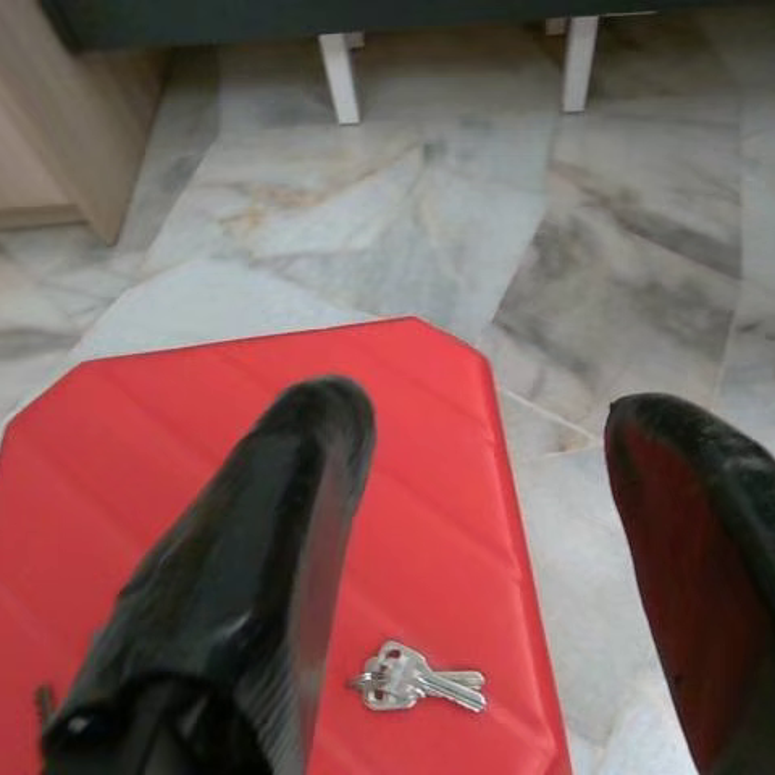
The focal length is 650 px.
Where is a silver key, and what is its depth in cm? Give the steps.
Pixel: (417, 678)
Endpoints: (357, 675), (483, 677)
Apparent size = sqrt((483 - 357)^2 + (677 - 675)^2) = 126 px
Physical size ≈ 5.1 cm
Depth = focal length * physical size / apparent size = 650 * 5.1 / 126 = 26.3 cm
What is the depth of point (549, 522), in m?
0.736
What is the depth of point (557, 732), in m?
0.258
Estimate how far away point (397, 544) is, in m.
0.293
